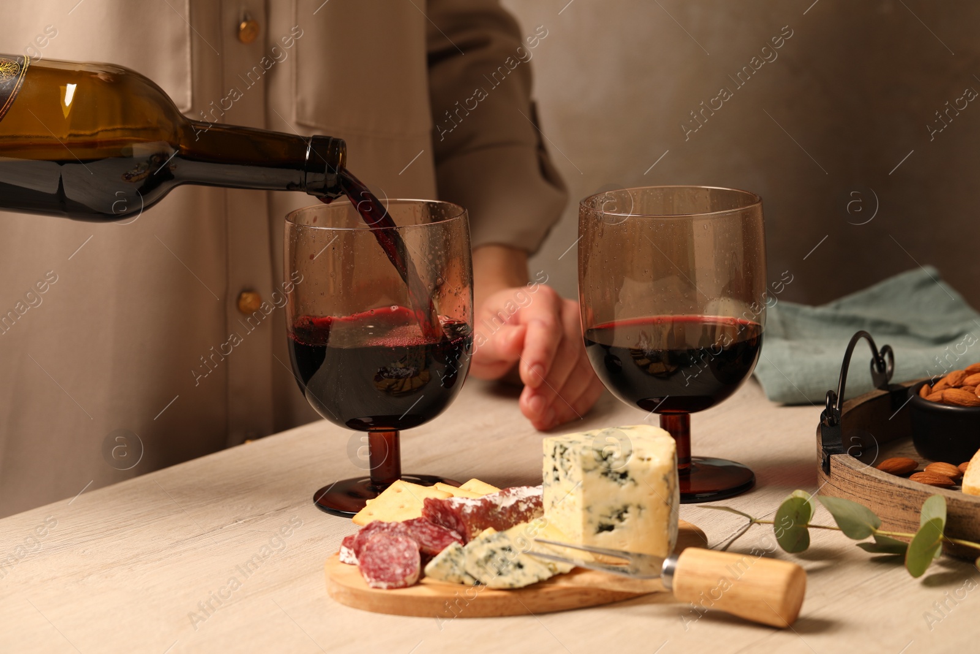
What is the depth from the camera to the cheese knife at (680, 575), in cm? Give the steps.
Opposite edges: (527, 552), (801, 606)
Real size across the line of sight ≈ 11.6 cm
Size in pixels = √((801 − 527)² + (606 − 552)²) = 279 px
Focal length ≈ 2260 px
Depth = focal length × real size ÷ size in pixels = 2260 × 11.6 ÷ 279 = 94.0 cm
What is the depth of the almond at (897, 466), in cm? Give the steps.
Opposite edges: (876, 466), (918, 466)
Real size across the line of sight ≈ 2.0 cm
Size in pixels = 918 − 876 = 42 px
Depth = focal length × real size ÷ size in pixels = 2260 × 2.0 ÷ 42 = 107.6 cm
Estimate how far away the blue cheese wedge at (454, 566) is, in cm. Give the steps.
Opposite edges: (424, 568), (478, 583)
Real size across the line of sight ≈ 2.4 cm
Size in pixels = √((478 − 424)² + (583 − 568)²) = 56 px
Depth = focal length × real size ÷ size in pixels = 2260 × 2.4 ÷ 56 = 96.9 cm
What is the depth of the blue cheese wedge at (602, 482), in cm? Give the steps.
Opposite edges: (543, 490), (679, 491)
Real size across the line of sight ≈ 5.9 cm
Size in pixels = √((679 − 543)² + (491 − 490)²) = 136 px
Depth = focal length × real size ÷ size in pixels = 2260 × 5.9 ÷ 136 = 98.0 cm
